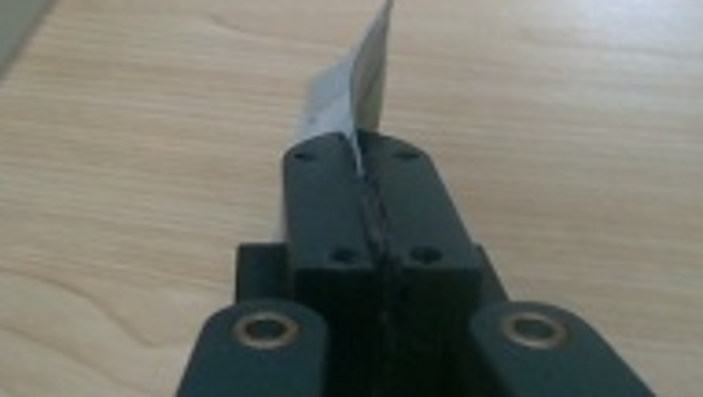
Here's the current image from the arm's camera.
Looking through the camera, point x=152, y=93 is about 0.223 m away.
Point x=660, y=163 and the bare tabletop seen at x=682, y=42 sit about 0.043 m from each other.
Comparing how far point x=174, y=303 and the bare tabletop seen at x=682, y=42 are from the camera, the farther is the bare tabletop seen at x=682, y=42.
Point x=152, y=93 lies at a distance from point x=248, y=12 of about 0.042 m.
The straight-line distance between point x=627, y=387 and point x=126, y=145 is 0.170 m.
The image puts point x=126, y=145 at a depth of 0.210 m.
